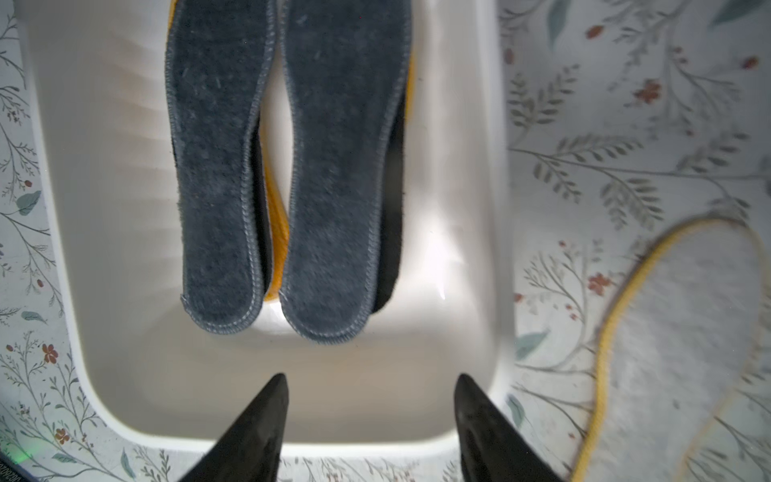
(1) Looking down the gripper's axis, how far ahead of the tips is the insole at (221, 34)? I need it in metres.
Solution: 0.153 m.
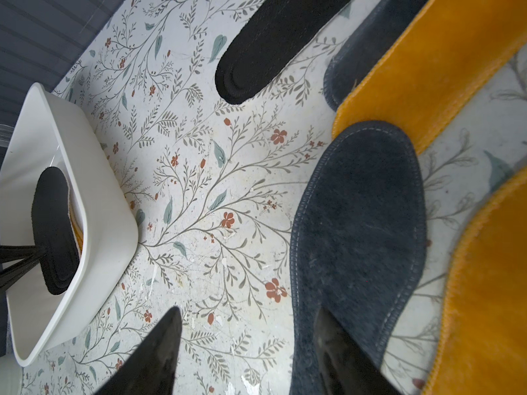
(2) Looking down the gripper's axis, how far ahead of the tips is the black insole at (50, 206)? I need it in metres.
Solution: 0.262 m.
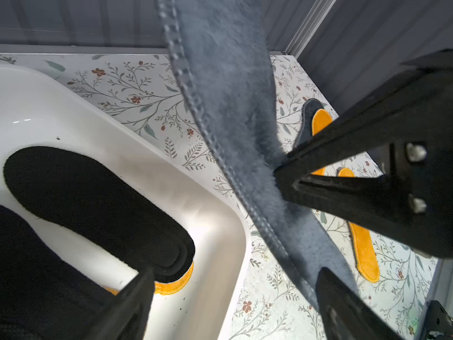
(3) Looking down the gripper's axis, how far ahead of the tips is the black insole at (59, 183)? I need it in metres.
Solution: 0.128 m.
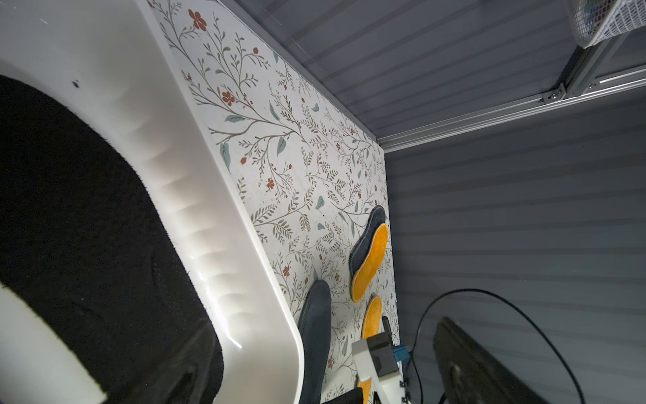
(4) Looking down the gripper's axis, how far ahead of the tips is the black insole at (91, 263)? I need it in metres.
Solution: 0.044 m.
